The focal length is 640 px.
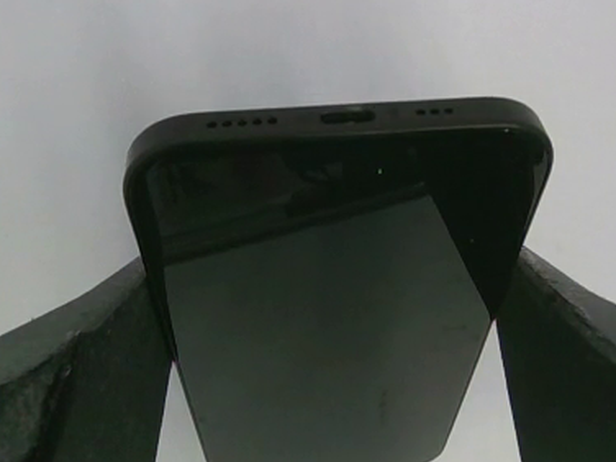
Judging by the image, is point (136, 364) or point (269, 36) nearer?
point (136, 364)

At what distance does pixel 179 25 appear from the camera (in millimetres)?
238

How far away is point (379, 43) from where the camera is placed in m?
0.225

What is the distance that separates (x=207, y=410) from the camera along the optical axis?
0.155 m

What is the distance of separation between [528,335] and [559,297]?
16mm

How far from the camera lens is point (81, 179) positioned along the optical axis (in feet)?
0.797

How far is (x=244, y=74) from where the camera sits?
233mm

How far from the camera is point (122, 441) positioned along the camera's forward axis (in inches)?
4.22

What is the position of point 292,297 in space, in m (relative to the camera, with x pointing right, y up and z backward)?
(-0.003, -0.013, -0.126)

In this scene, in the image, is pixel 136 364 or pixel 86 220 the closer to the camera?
pixel 136 364

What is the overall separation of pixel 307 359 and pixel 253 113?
6.3 centimetres

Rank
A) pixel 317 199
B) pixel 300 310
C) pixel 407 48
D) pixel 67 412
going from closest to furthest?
pixel 67 412, pixel 317 199, pixel 300 310, pixel 407 48

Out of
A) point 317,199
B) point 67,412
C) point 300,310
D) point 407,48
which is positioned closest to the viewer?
point 67,412

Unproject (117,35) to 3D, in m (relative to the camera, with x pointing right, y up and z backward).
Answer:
(-0.072, 0.075, -0.242)

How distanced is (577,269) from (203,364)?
13.4 centimetres

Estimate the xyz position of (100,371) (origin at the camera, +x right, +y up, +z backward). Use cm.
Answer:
(-3.0, -2.0, -9.7)

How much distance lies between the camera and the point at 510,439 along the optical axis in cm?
21.4

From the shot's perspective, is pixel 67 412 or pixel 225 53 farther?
pixel 225 53

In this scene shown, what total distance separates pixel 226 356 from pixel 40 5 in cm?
18.1

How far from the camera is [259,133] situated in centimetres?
9.7

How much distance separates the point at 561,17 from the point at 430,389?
0.459 feet

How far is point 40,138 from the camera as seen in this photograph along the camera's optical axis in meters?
0.246
